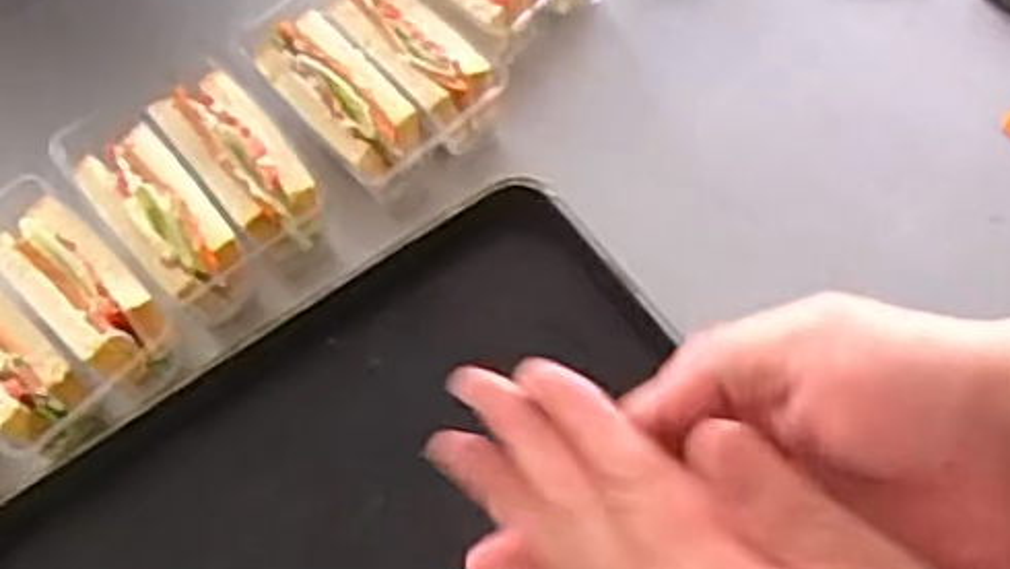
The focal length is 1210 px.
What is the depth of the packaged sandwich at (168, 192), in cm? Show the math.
Endpoints: (72, 123), (231, 316)
True size: about 14.1 cm
Size in pixels = sqrt((231 - 72)^2 + (316 - 123)^2) = 250 px
Distance = focal length * true size / size in pixels = 1210 * 14.1 / 250 = 68.2 cm
